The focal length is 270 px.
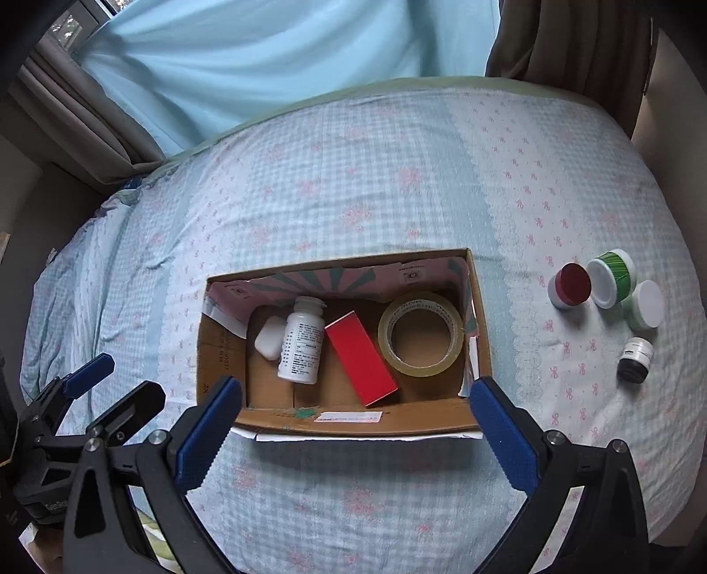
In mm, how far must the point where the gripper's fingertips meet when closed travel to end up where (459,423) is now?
129

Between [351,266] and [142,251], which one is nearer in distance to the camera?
[351,266]

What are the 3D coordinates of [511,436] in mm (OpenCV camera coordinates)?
(52, 45, 71)

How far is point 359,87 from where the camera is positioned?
49.3 cm

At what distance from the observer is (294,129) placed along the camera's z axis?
486 mm

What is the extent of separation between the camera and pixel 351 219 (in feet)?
1.257

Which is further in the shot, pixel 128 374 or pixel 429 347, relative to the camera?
pixel 128 374

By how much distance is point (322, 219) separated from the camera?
1.303ft

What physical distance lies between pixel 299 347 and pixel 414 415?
5.76 inches

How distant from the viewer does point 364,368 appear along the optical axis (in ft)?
0.926

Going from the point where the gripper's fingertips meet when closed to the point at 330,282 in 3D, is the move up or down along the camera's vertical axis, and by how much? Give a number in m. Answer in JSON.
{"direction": "up", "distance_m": 0.059}

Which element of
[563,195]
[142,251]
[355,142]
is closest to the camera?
[563,195]

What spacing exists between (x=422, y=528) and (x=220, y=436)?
0.985 feet

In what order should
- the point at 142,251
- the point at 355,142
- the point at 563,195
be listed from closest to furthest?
1. the point at 563,195
2. the point at 355,142
3. the point at 142,251

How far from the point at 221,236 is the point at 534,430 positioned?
20.33 inches

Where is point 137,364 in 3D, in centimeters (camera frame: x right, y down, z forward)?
(-46.3, 13.2, 43.0)

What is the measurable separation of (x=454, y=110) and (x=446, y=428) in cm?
52.6

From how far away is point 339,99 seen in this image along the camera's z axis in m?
0.483

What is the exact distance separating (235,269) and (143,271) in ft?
1.066

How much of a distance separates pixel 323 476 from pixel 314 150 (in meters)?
0.531

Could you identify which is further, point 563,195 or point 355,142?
point 355,142

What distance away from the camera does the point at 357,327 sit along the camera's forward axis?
0.298m

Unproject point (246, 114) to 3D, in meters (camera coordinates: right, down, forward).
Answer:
(-0.379, -0.669, 0.733)

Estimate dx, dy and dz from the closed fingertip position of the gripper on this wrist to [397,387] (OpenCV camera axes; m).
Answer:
(0.043, 0.051, 0.139)

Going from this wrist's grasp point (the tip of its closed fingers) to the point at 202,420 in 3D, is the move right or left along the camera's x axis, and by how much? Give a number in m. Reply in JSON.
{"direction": "left", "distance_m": 0.053}

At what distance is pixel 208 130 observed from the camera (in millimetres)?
773

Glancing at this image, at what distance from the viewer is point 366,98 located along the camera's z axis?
46.2 cm
